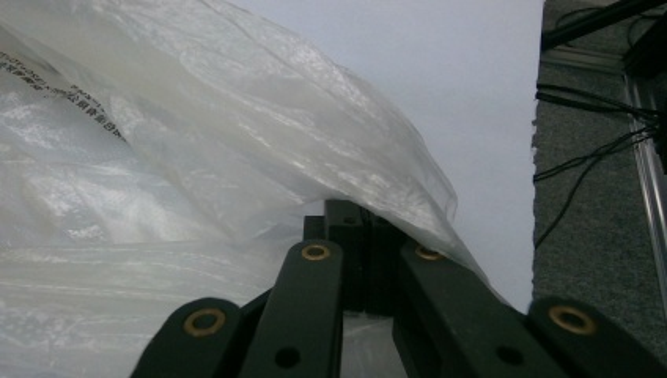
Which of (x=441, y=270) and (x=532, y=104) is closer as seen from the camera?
(x=441, y=270)

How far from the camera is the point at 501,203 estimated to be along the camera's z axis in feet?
0.37

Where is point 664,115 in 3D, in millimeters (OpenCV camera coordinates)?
(917, -205, 937)

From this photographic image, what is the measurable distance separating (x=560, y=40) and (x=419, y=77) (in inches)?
46.53

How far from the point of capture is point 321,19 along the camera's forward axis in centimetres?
15.7

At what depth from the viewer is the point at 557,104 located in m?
1.01

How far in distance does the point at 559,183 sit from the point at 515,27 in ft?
2.98

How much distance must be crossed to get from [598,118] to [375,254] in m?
1.20

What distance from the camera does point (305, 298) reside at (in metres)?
0.06

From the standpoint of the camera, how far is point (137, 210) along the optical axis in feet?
0.37

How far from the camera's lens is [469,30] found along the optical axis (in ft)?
0.50

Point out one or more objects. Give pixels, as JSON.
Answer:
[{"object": "film", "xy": [235, 158]}]

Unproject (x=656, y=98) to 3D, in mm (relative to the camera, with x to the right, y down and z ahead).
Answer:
(946, -267, 989)

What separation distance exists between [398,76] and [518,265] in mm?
83

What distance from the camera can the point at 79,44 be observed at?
15.4 cm

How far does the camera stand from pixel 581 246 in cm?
82.0

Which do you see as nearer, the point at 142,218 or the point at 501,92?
the point at 142,218

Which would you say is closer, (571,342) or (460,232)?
(571,342)
